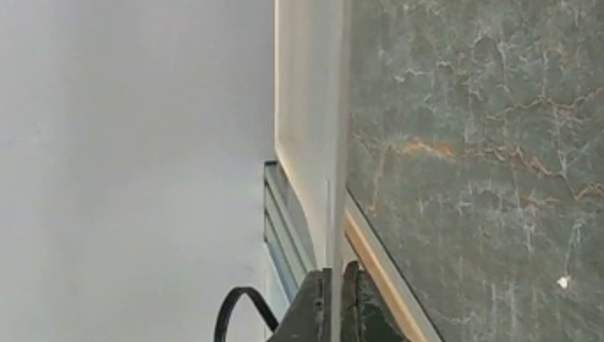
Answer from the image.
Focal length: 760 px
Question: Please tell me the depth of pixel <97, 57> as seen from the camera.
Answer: Roughly 0.607 meters from the viewpoint.

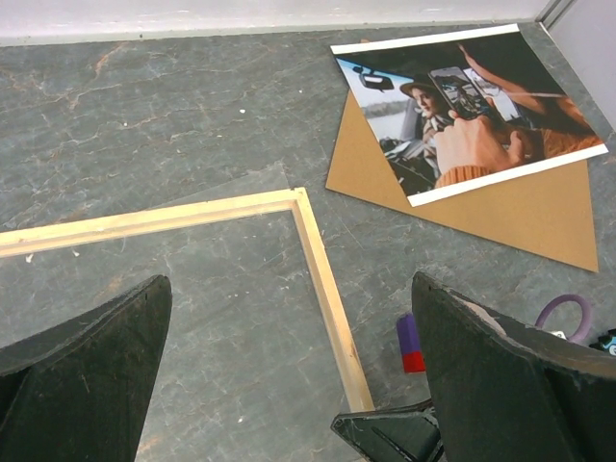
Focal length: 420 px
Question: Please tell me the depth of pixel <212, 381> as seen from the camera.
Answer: Roughly 0.432 meters from the viewpoint.

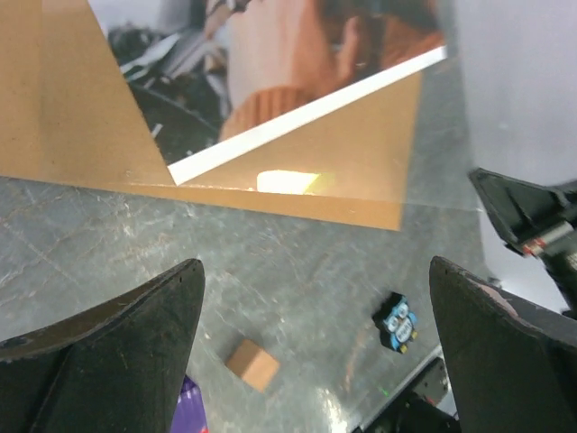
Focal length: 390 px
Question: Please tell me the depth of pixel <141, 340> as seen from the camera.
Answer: Roughly 0.100 meters from the viewpoint.

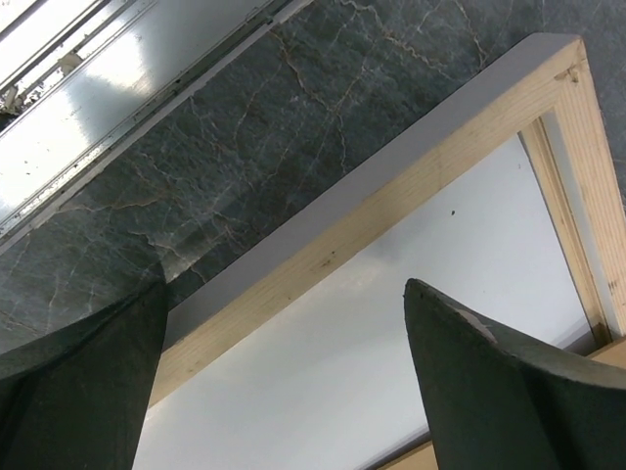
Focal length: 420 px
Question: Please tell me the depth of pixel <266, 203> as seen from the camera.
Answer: Roughly 0.146 meters from the viewpoint.

